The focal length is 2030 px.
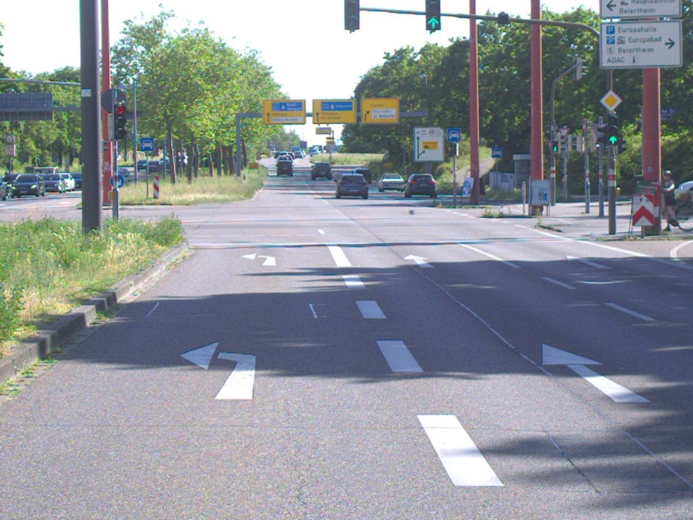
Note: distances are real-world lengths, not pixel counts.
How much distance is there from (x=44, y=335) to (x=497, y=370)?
12.8 feet

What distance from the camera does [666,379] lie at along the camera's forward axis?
16.1 metres

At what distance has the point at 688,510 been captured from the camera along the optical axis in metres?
9.84

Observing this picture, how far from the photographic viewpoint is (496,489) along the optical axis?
1032 cm

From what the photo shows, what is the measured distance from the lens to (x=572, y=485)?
34.0 feet

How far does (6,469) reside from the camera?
10.6 metres

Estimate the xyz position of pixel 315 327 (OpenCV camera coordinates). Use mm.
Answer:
(-314, 693, 20904)

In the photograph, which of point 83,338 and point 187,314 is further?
point 187,314

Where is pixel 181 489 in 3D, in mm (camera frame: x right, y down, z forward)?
(-805, 1113, 9938)

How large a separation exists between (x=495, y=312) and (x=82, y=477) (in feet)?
44.2

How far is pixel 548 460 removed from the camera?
1125cm

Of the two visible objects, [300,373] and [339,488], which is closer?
[339,488]

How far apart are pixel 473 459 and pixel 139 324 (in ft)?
32.9

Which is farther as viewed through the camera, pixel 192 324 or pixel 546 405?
pixel 192 324

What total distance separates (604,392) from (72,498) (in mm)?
6257

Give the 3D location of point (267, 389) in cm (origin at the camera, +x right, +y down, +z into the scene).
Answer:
(-57, 94, 1478)

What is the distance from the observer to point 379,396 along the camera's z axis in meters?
14.5

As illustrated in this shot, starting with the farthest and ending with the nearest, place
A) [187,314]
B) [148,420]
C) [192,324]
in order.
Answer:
[187,314] → [192,324] → [148,420]

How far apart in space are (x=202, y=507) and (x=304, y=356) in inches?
316

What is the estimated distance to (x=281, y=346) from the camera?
1858cm

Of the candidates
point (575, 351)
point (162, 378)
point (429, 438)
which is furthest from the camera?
point (575, 351)

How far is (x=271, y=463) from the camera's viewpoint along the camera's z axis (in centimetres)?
1096

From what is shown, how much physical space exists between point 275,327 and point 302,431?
27.5 feet
